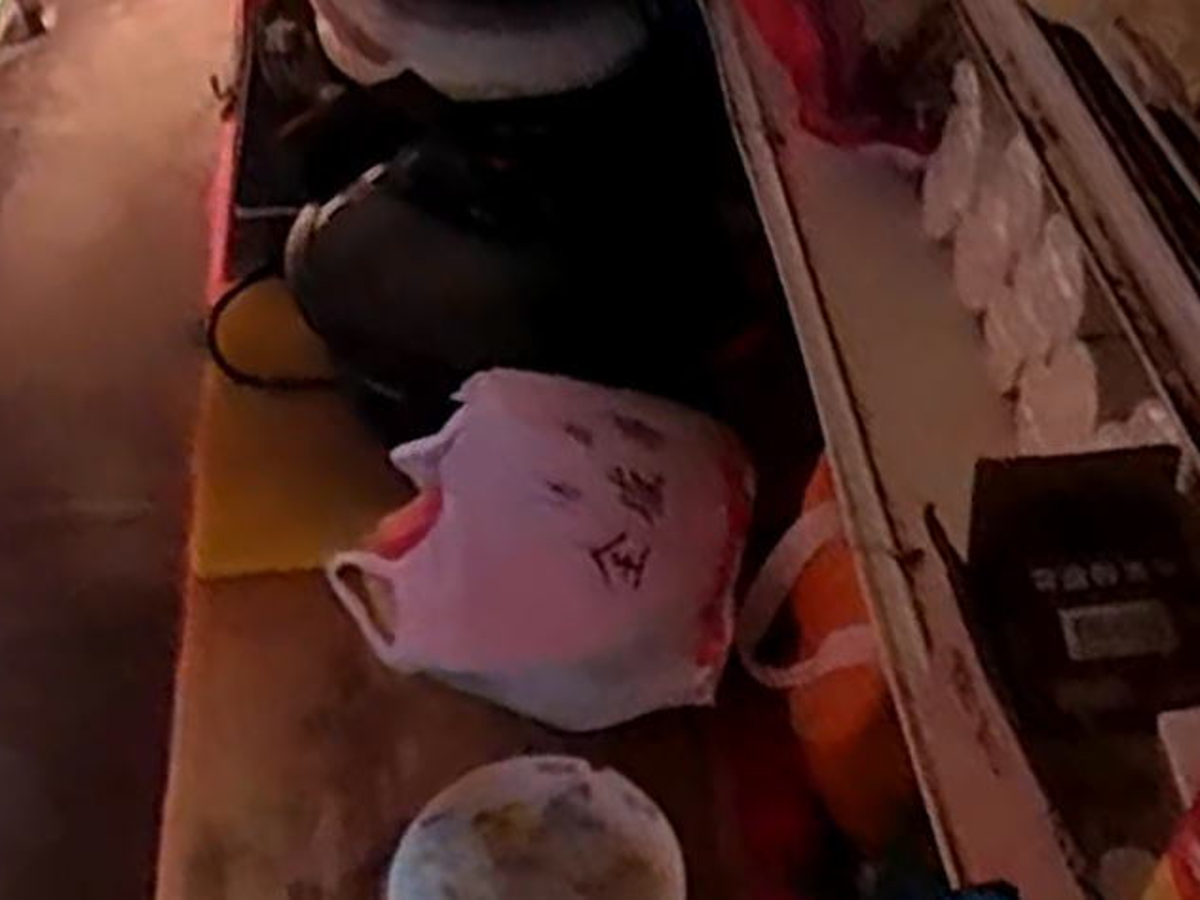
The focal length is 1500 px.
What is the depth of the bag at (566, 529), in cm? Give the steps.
Endpoints: (325, 564), (740, 564)
True span ≈ 27.3 cm
Span in the image = 740 − 325 = 415 px
Depth = focal length × true span ÷ span in the image = 1500 × 27.3 ÷ 415 = 98.7 cm
